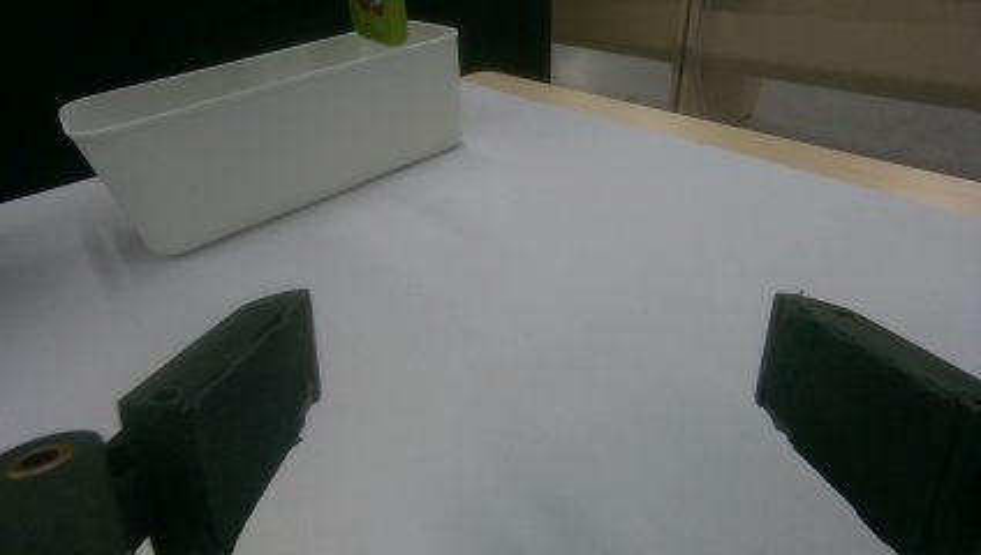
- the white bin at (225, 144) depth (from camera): 33.1 centimeters.
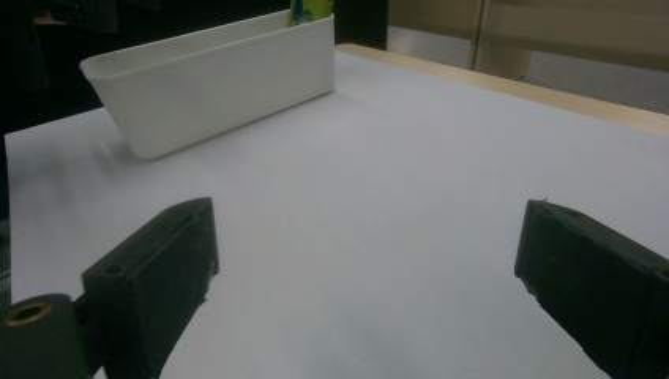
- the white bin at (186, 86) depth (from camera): 34.7 centimeters.
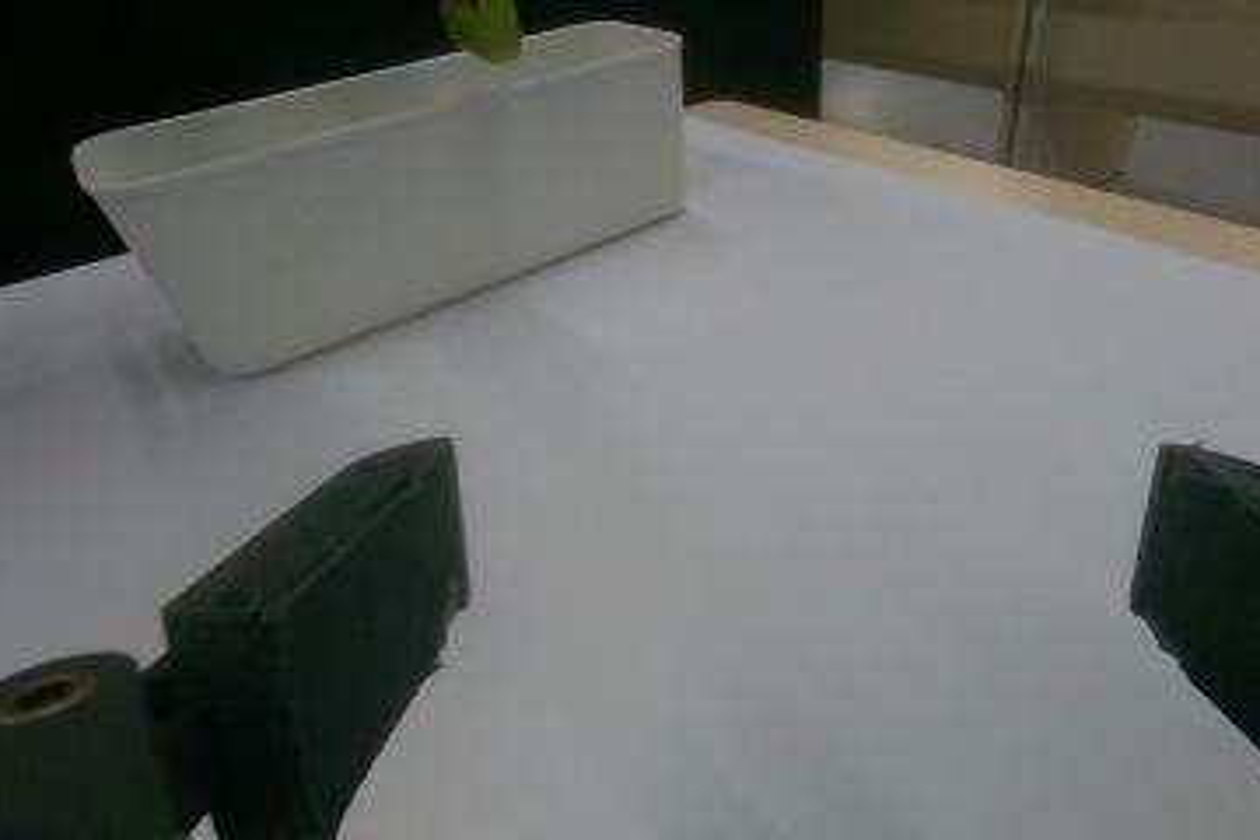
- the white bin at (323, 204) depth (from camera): 32.7 centimeters.
